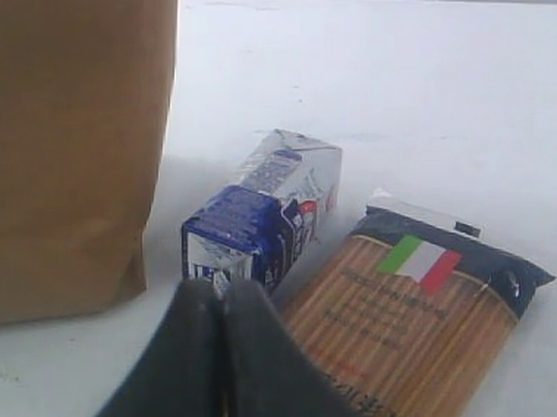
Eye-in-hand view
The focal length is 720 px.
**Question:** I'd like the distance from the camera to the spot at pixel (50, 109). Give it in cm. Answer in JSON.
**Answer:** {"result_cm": 28.4}

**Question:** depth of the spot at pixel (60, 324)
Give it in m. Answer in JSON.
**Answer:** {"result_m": 0.359}

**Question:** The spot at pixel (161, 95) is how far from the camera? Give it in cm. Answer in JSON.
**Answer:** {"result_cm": 31.3}

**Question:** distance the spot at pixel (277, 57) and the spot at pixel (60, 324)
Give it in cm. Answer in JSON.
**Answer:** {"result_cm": 32.0}

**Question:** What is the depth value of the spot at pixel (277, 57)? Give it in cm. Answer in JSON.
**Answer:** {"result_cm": 59.7}

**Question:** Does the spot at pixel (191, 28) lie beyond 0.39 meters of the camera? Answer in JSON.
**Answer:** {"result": true}

